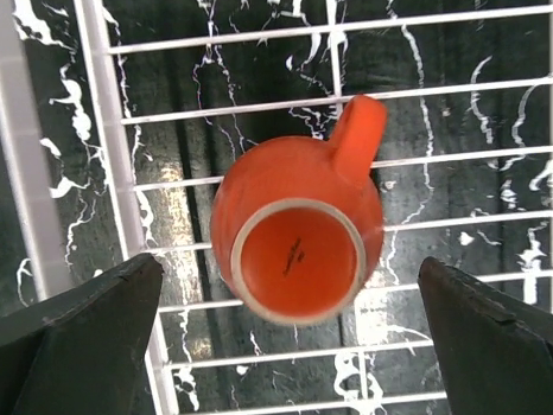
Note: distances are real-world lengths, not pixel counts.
the spot at x=55, y=84 → the spot at x=265, y=20 length: 10.4 centimeters
the spot at x=55, y=84 camera range: 22.2 centimeters
the spot at x=265, y=20 depth (from camera): 21.2 centimeters
estimated depth of the spot at x=99, y=228: 23.6 centimeters
Euclidean the spot at x=142, y=121–the spot at x=99, y=228: 5.9 centimeters
camera depth of the spot at x=474, y=259: 23.1 centimeters
lens-to-spot at x=382, y=180 distance: 22.5 centimeters
